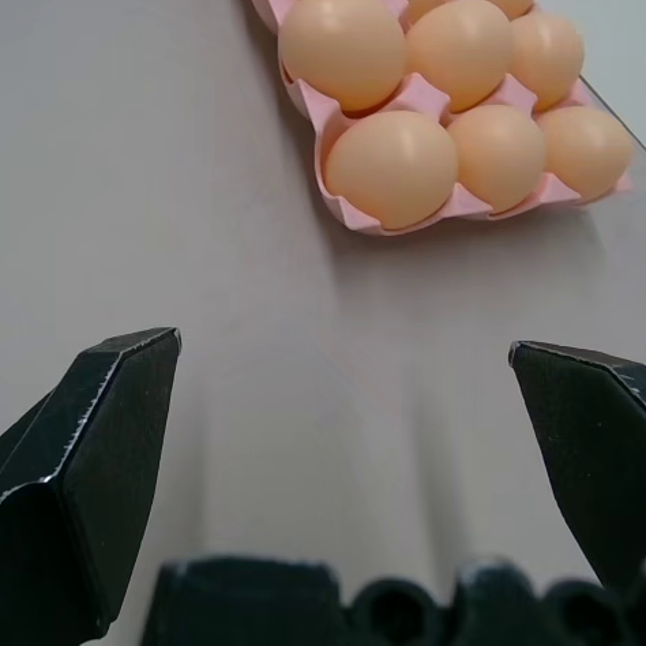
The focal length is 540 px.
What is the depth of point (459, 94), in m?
0.205
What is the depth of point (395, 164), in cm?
17.2
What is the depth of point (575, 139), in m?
0.206
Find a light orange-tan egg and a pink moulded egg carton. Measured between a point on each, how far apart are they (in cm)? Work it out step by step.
Light orange-tan egg: at (588, 142), depth ≈ 20.5 cm
Pink moulded egg carton: at (416, 94), depth ≈ 19.4 cm
Offset in the image plane ≈ 7.0 cm
Depth offset = 20.5 − 19.4 = 1.1 cm
Straight-line distance = √(offset in the image plane² + depth offset²) = √(7.0² + 1.1²) = 7.1 cm
